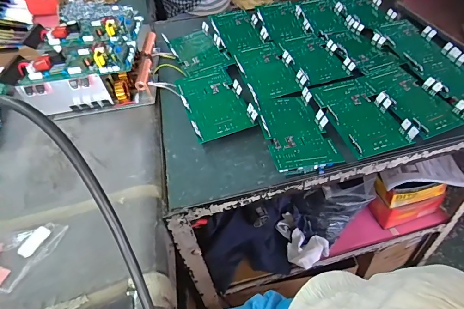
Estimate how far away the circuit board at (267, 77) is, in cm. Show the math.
Edges: (257, 47), (277, 98)
Physical span ≈ 13.9 cm
Span in the image = √((277 − 257)² + (98 − 47)²) = 55 px
Focal length ≈ 320 px
Distance from the camera = focal length × physical span ÷ span in the image = 320 × 13.9 ÷ 55 = 80.9 cm
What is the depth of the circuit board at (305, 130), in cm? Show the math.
Edges: (286, 97), (312, 171)
Physical span ≈ 16.2 cm
Span in the image = √((312 − 286)² + (171 − 97)²) = 78 px
Distance from the camera = focal length × physical span ÷ span in the image = 320 × 16.2 ÷ 78 = 66.5 cm
